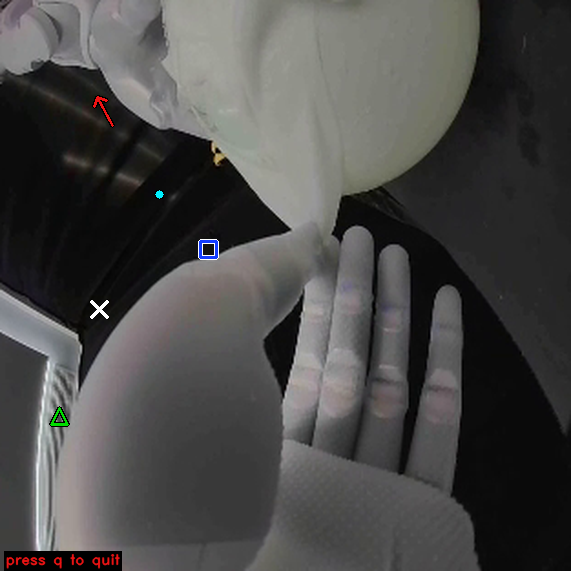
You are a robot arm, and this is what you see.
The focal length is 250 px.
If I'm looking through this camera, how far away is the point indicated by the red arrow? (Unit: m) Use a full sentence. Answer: The range from the camera to the point indicated by the red arrow is 0.638 metres.
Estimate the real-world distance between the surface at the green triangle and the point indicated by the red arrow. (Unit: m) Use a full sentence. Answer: The direct distance between the surface at the green triangle and the point indicated by the red arrow works out to 1.138 metres.
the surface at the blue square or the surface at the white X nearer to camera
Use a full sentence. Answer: Comparing the surface at the blue square with the surface at the white X, the nearer to the camera is the surface at the blue square.
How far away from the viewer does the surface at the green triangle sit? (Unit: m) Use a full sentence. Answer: From the lens, the surface at the green triangle is about 0.790 metres away.
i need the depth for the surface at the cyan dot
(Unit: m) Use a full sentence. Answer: The surface at the cyan dot appears at a camera distance of 0.921 metres.
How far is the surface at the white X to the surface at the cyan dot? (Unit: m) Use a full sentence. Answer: A string stretched from the surface at the white X to the surface at the cyan dot would measure 0.562 metres.
